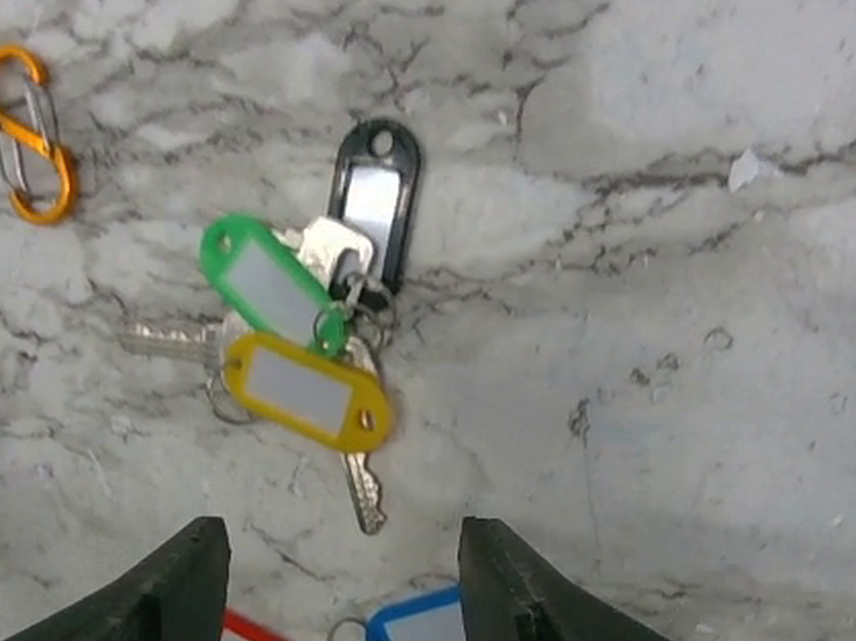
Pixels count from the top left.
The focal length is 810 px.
| the yellow tag @ (331,403) distance along gripper axis | 6 cm |
| the blue-tagged key @ (419,627) L/R of the fingertips | right |
| the green tag @ (256,274) left/right of gripper | left |
| end effector approach distance the green tag @ (256,274) | 9 cm |
